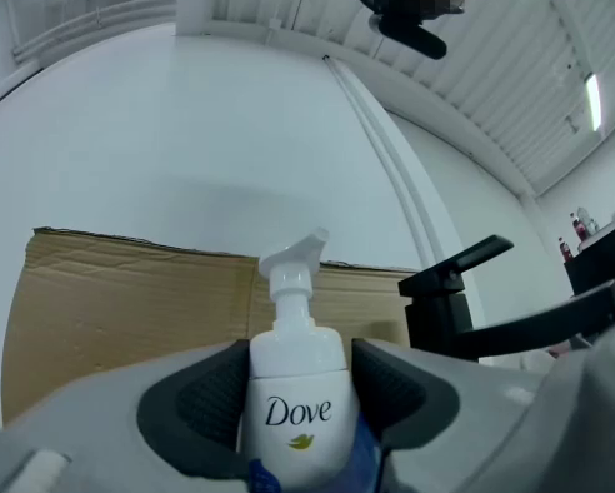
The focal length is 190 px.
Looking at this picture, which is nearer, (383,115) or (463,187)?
(383,115)

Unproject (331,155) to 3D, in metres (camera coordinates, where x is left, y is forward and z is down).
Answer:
(-0.051, 0.374, -0.191)

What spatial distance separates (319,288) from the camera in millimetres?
184

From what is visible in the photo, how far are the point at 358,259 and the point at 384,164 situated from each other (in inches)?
11.86

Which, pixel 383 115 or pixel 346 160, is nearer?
pixel 346 160

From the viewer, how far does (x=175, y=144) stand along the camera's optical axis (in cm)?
26.6

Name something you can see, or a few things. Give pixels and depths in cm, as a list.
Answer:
- white pump bottle (295, 368): 6.8 cm

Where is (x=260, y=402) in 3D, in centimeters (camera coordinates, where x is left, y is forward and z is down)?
(2.0, 6.4, 6.5)

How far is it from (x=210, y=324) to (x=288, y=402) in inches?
4.24

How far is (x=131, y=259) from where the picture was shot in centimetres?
14.3

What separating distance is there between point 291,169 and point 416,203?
25.9 centimetres

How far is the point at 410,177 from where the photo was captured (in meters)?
0.384

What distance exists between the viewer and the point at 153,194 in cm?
21.1

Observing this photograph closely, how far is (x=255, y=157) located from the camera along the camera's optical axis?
30.3cm

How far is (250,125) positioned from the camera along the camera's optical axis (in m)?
0.350

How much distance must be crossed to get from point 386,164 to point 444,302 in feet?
1.302

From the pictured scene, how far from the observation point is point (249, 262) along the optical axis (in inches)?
7.03

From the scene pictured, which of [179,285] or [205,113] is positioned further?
[205,113]
